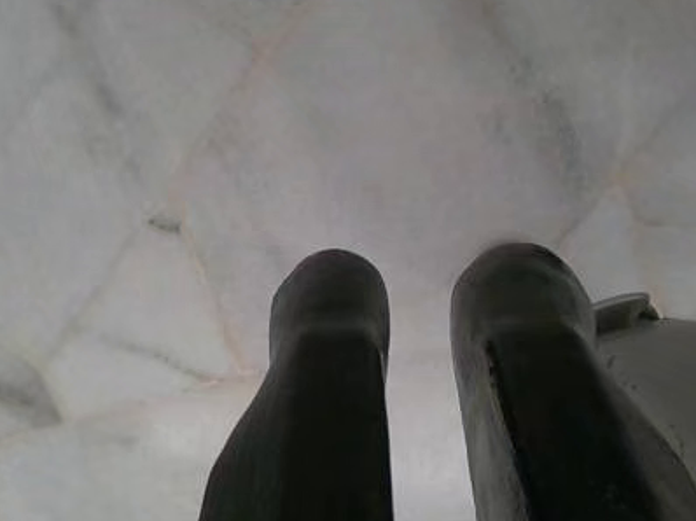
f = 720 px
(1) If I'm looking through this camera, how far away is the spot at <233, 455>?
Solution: The depth is 7.5 centimeters.
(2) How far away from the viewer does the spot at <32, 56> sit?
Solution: Somewhere near 64.1 centimeters.
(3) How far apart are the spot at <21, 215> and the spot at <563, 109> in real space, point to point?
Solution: Roughly 49.3 centimeters in a straight line.
